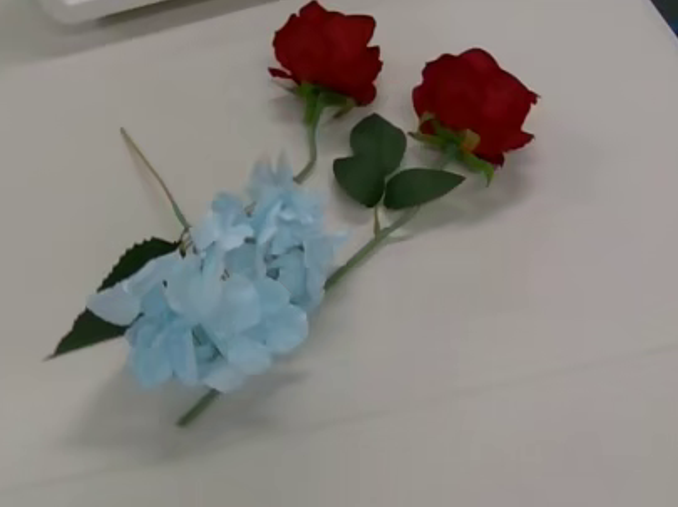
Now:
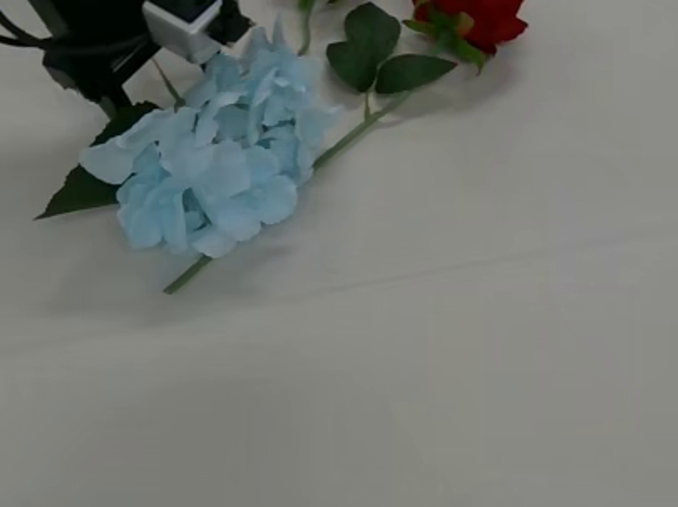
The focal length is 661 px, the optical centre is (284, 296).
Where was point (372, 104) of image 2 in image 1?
[382, 219]
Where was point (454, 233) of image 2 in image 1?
[473, 354]
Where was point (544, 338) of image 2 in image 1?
[575, 468]
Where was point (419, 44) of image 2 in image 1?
[426, 154]
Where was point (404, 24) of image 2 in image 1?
[410, 136]
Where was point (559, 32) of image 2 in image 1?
[567, 138]
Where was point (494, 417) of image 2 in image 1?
out of view
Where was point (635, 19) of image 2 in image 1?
[643, 121]
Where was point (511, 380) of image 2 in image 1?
out of view
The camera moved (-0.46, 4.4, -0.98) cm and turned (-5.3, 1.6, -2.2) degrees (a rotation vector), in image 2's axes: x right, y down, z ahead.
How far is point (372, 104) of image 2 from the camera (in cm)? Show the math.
Match in image 1: (382, 219)
Lens distortion: small
Corrected for the turn = (382, 219) rotated by (5.3, -1.6, 2.2) degrees = (369, 160)
Shift in y = 160 - 104 = 56 px
Pixels from centre = 160 - 296 = -136 px
Depth = (focal length * move down - pixels from centre * move ahead) / shift = (661 * 4.4 - (-136) * (-0.98)) / 56 = (2908.4 - 133.28) / 56 = 2775.12 / 56 = 49.6 cm
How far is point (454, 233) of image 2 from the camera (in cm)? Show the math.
Match in image 1: (473, 354)
Lens distortion: small
Corrected for the turn = (473, 354) rotated by (5.3, -1.6, 2.2) degrees = (451, 299)
Shift in y = 299 - 233 = 66 px
Pixels from centre = 299 - 296 = 3 px
Depth = (focal length * move down - pixels from centre * move ahead) / shift = (661 * 4.4 - 3 * (-0.98)) / 66 = (2908.4 - (-2.94)) / 66 = 2911.34 / 66 = 44.1 cm
